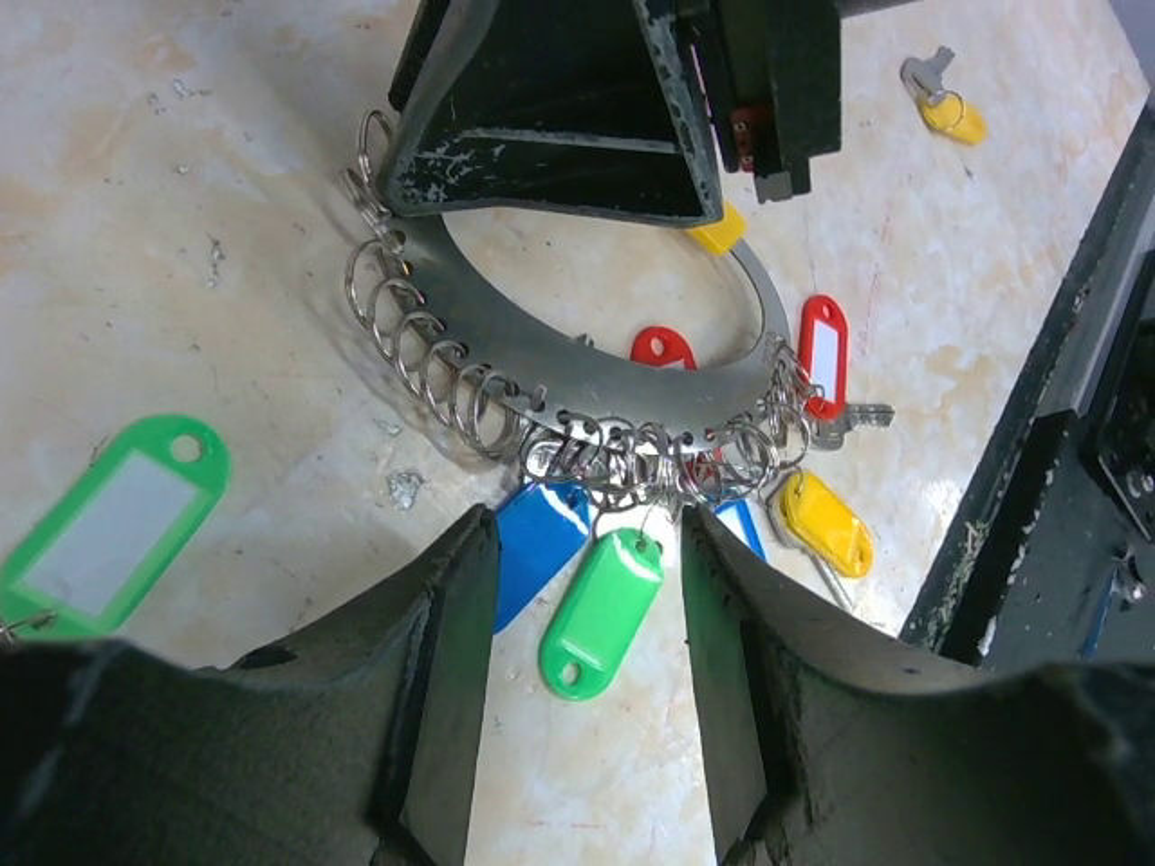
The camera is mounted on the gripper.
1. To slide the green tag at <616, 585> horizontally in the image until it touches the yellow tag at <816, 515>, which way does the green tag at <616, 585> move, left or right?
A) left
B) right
B) right
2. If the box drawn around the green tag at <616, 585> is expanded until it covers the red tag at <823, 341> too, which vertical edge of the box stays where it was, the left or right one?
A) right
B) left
B) left
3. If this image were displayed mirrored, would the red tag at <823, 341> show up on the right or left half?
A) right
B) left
B) left
